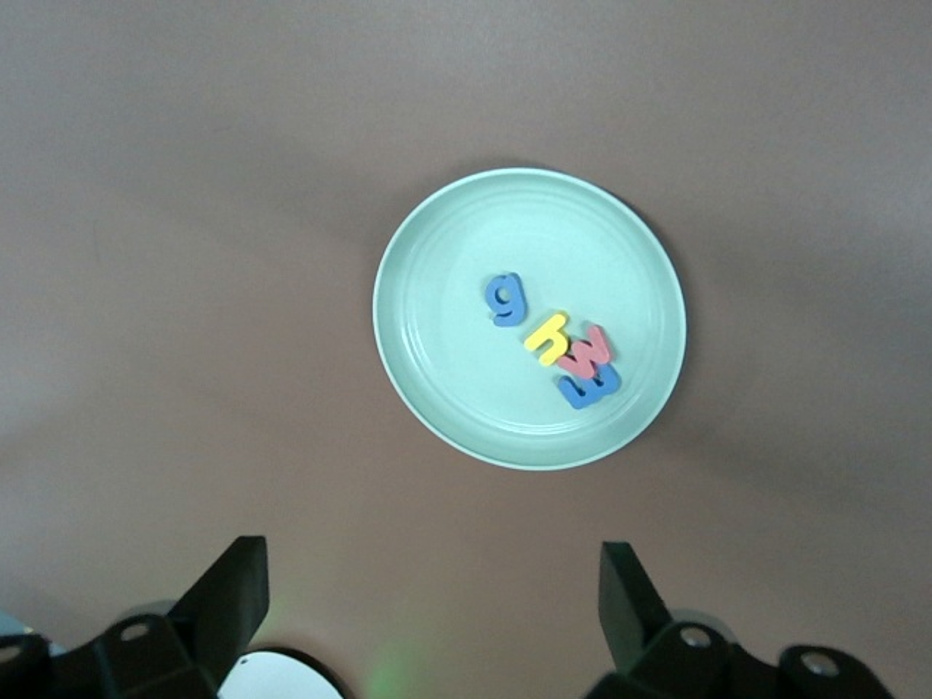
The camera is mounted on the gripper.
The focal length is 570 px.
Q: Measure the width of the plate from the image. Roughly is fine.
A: Edge to edge, the plate spans 20 cm.
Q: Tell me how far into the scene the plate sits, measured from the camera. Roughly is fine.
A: Looking through the camera, the plate is about 35 cm away.
